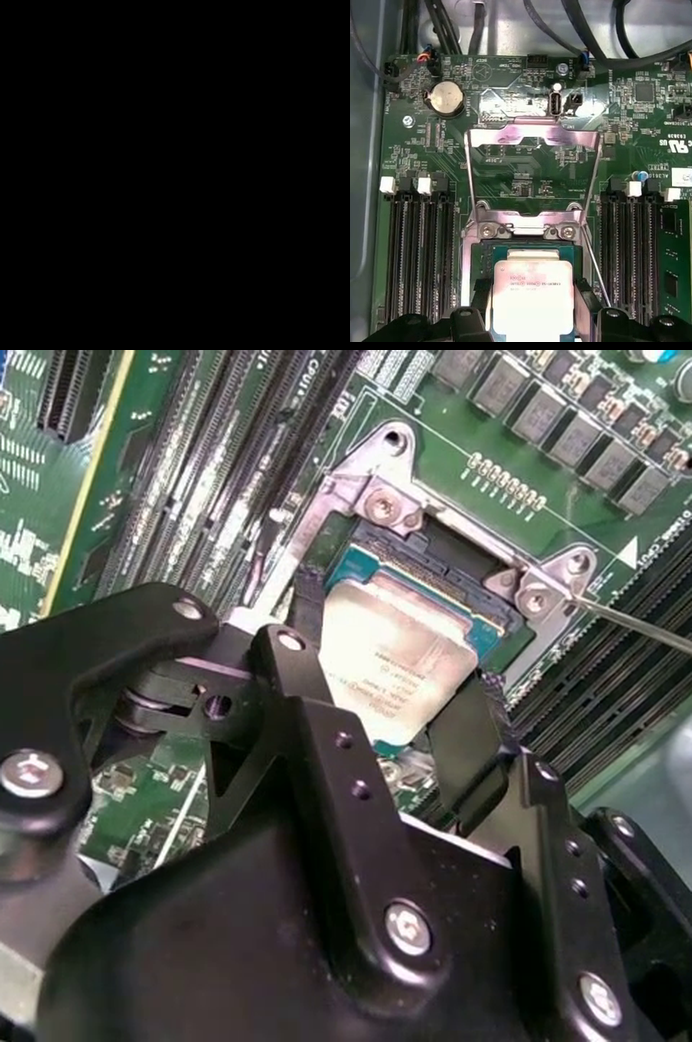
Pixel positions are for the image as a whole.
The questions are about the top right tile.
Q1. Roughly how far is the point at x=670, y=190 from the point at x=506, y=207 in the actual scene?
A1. 9.1 cm

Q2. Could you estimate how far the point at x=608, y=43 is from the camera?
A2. 19.5 cm

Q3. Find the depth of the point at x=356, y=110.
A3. 14.9 cm

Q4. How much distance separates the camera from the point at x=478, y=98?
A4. 17.6 cm

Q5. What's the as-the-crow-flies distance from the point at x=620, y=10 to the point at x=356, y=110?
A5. 17.6 cm

